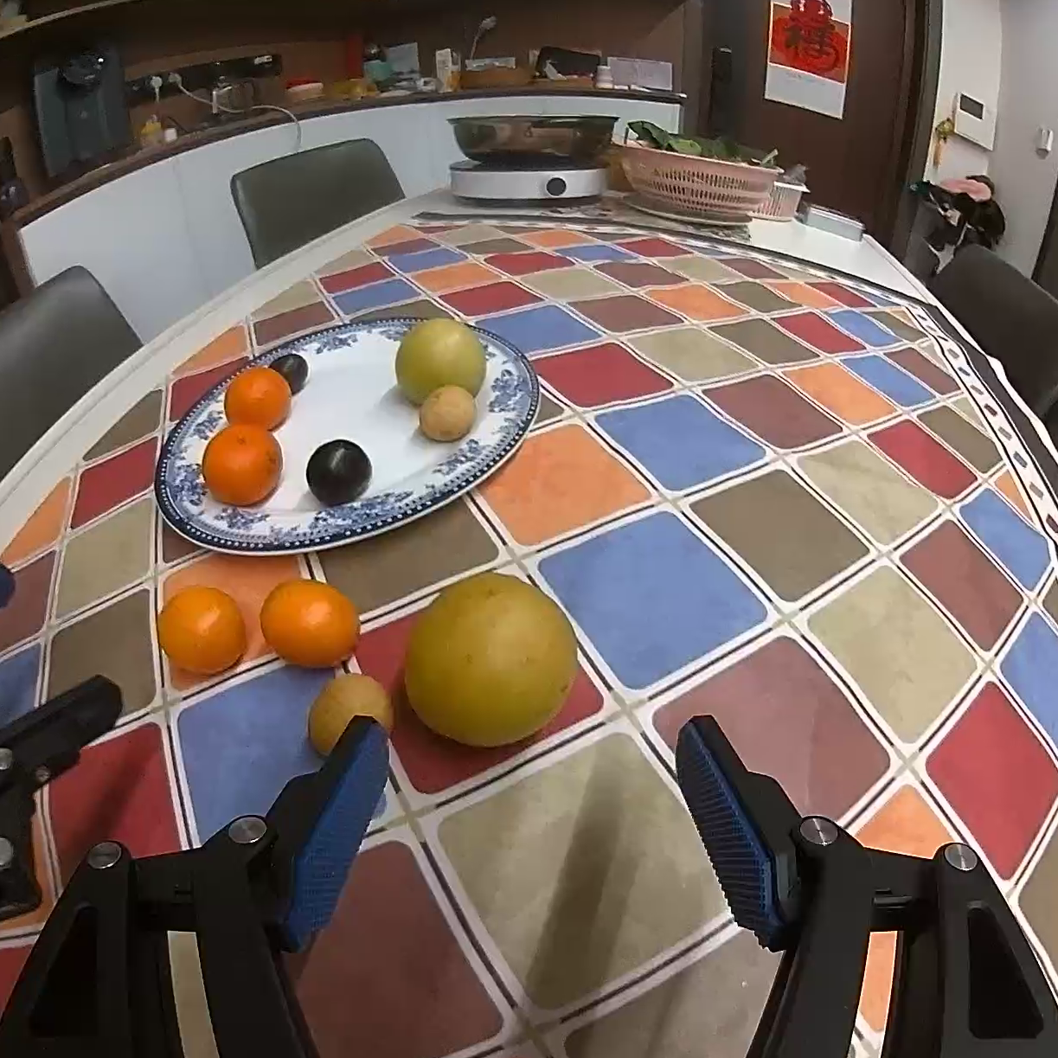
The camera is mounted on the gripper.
In image terms, the vertical direction the plate seen at (353, 400) must move to reach the green fruit seen at (492, 650) is down.
The depth of the plate seen at (353, 400) relative to the green fruit seen at (492, 650), from the camera's perspective: farther.
Toward the small yellow fruit seen at (349, 696), the plate seen at (353, 400) must move in the image in this vertical direction: down.
toward the small yellow fruit seen at (349, 696), the camera-relative depth direction for the plate seen at (353, 400): closer
To reach the horizontal middle of the picture, the plate seen at (353, 400) must slide right.
